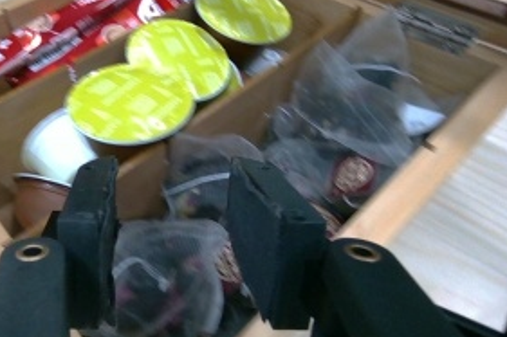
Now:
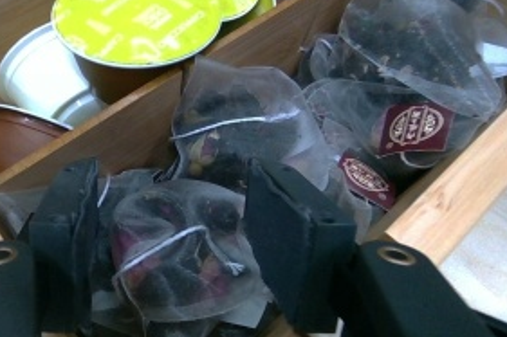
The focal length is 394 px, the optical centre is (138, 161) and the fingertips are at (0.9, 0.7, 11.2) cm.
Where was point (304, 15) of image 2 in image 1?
[263, 91]
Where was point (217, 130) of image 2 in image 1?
[198, 187]
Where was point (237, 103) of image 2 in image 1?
[211, 165]
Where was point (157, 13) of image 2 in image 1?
[145, 101]
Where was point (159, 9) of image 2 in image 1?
[146, 98]
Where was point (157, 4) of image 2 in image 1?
[144, 94]
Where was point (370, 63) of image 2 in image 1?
[314, 127]
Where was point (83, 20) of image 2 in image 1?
[90, 109]
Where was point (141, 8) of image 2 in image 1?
[132, 97]
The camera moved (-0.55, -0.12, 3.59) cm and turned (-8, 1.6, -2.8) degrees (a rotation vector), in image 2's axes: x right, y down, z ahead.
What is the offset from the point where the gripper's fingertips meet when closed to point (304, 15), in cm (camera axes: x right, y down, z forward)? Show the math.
In image 1: (263, 91)
Lens distortion: small
Corrected for the turn = (263, 91) rotated by (8, -1.6, 2.8) degrees = (260, 40)
Parallax in x = 260 - 304 = -44 px
Pixels from centre = 260 - 138 = 122 px
Depth = (focal length * move right - pixels from centre * move ahead) / parallax = (394 * (-0.55) - 122 * 3.59) / (-44) = (-216.7 - 437.98) / (-44) = -654.68 / (-44) = 14.9 cm
Right of the camera = (x - centre x) * depth / focal length = (304 - 138) * 14.9 / 394 = 6.3 cm
Down from the camera = (y - centre y) * depth / focal length = (15 - 161) * 14.9 / 394 = -5.5 cm
Offset = (right, down, depth) - fingertips = (6.3, -5.5, 14.9) - (0.9, 0.7, 11.2) = (5.4, -6.2, 3.7) cm
Would the fingertips close on that exact spot? no
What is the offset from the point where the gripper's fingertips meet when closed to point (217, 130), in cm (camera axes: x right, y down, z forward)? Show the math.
In image 1: (198, 187)
Lens distortion: small
Corrected for the turn = (198, 187) rotated by (8, -1.6, 2.8) degrees = (187, 135)
Parallax in x = 187 - 217 = -30 px
Pixels from centre = 187 - 138 = 49 px
Depth = (focal length * move right - pixels from centre * move ahead) / parallax = (394 * (-0.55) - 49 * 3.59) / (-30) = (-216.7 - 175.91) / (-30) = -392.61 / (-30) = 13.1 cm
Right of the camera = (x - centre x) * depth / focal length = (217 - 138) * 13.1 / 394 = 2.6 cm
Down from the camera = (y - centre y) * depth / focal length = (130 - 161) * 13.1 / 394 = -1.0 cm
Offset = (right, down, depth) - fingertips = (2.6, -1.0, 13.1) - (0.9, 0.7, 11.2) = (1.7, -1.7, 1.9) cm
Would the fingertips close on that exact spot? no
